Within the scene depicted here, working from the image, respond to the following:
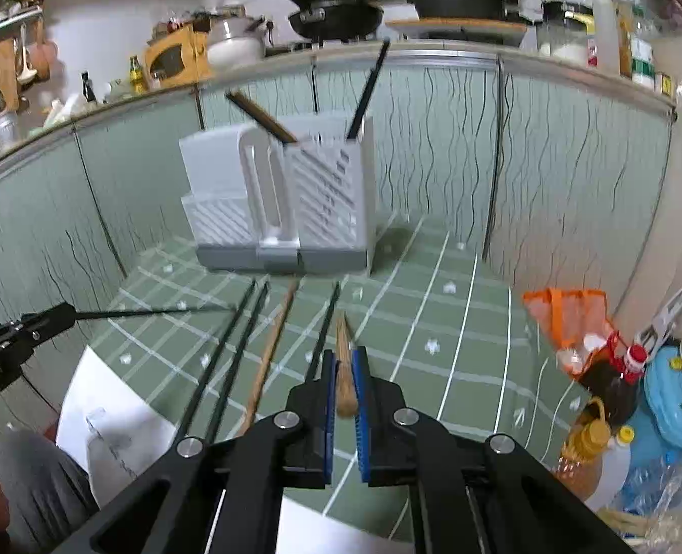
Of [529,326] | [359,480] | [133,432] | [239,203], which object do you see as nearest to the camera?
[359,480]

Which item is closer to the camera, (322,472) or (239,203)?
(322,472)

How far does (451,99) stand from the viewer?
0.565 m

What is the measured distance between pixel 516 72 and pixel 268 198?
55.9 centimetres

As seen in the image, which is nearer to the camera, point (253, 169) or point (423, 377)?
point (423, 377)

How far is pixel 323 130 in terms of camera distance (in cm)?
34.9

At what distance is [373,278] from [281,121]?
0.748 feet

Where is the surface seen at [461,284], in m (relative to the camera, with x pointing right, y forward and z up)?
(0.143, 0.351, -0.008)

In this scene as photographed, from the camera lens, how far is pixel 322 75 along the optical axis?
655mm

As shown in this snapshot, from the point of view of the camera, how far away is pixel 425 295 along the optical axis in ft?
1.120

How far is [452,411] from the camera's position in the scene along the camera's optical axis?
21.9 centimetres

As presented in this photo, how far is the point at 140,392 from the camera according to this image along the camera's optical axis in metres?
0.247

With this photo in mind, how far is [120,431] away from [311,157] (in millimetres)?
326

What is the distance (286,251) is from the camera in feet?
1.189

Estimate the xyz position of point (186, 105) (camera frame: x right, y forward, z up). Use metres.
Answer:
(-0.504, 0.812, 0.564)

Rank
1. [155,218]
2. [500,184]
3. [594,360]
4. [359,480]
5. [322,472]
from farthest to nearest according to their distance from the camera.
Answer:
[155,218], [500,184], [594,360], [359,480], [322,472]

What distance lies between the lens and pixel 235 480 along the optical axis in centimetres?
5.5

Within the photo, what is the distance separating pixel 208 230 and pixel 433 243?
310 millimetres

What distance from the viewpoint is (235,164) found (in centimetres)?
33.2

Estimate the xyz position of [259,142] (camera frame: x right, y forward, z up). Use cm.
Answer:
(-9.0, 31.6, 15.1)

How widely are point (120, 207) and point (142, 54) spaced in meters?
0.947

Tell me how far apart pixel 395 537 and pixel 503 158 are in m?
0.683

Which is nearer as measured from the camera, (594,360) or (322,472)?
(322,472)
